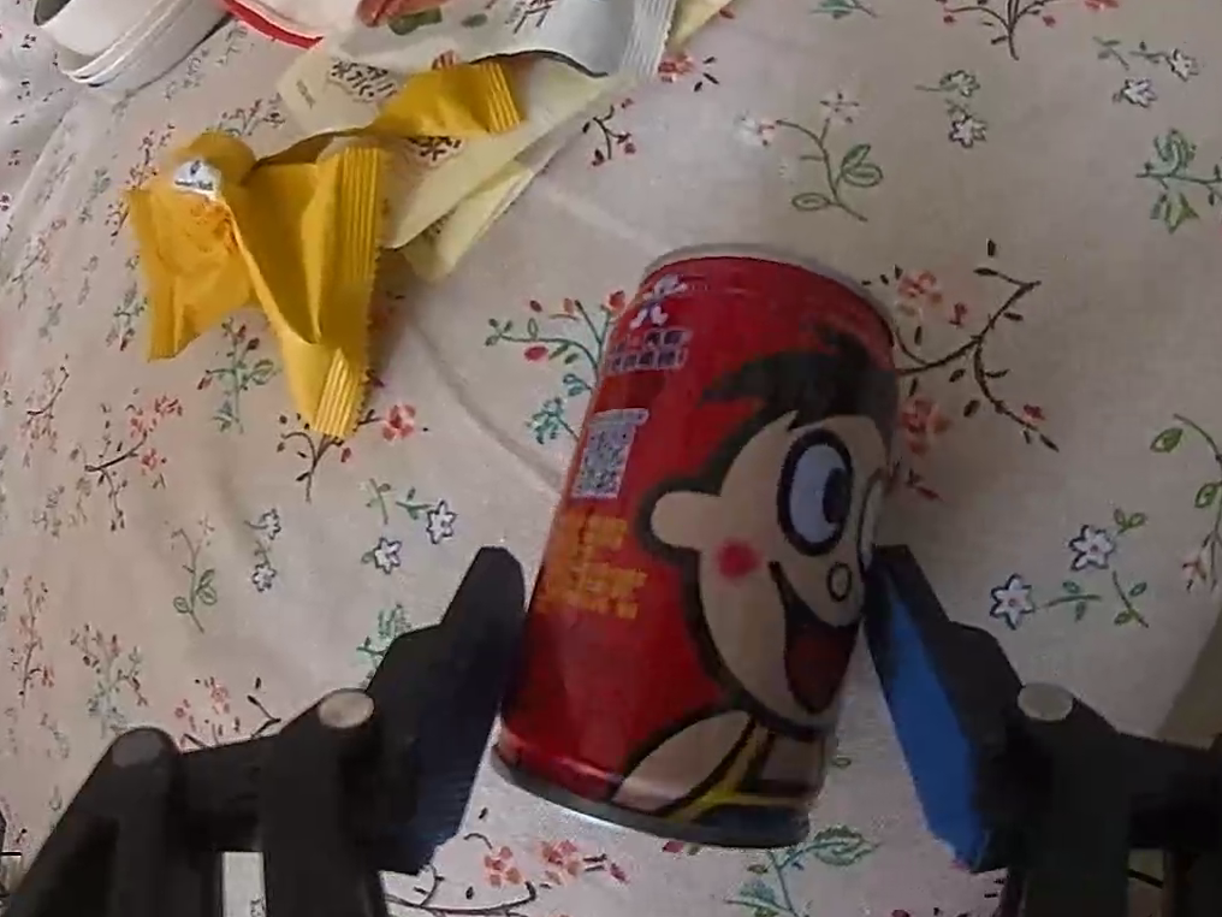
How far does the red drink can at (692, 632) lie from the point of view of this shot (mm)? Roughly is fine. 93 mm
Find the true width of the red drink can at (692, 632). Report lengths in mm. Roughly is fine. 47 mm
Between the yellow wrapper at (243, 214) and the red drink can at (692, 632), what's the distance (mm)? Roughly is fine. 140 mm
